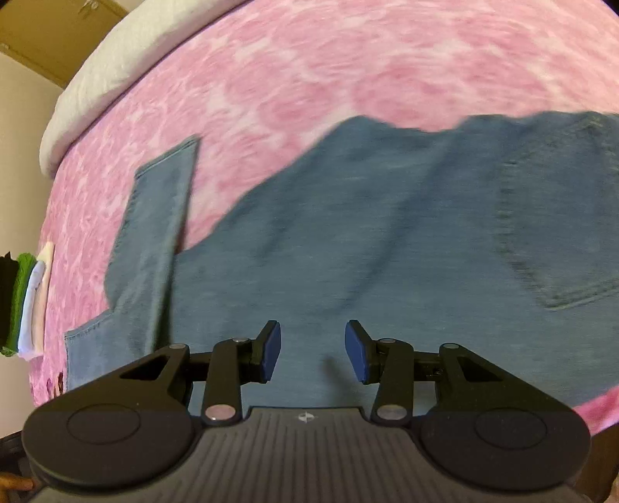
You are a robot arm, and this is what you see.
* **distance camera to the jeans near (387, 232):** 21 cm
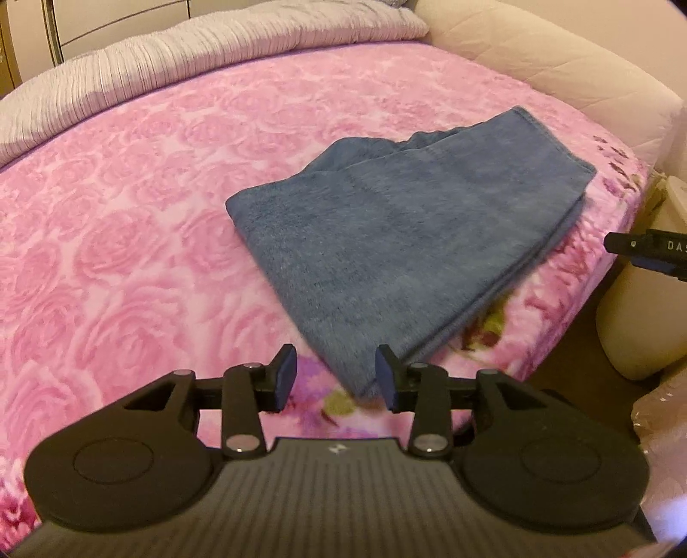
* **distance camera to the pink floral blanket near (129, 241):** 30 cm
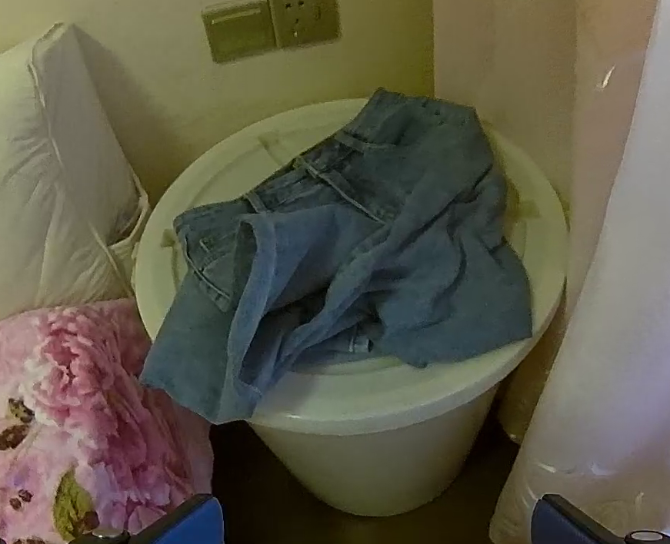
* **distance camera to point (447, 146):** 66 cm
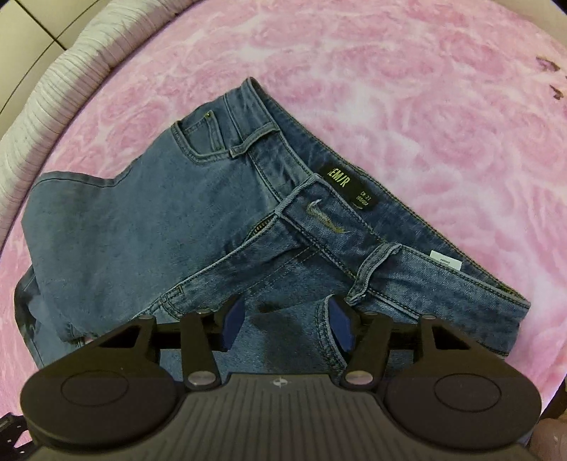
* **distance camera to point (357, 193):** 18 cm
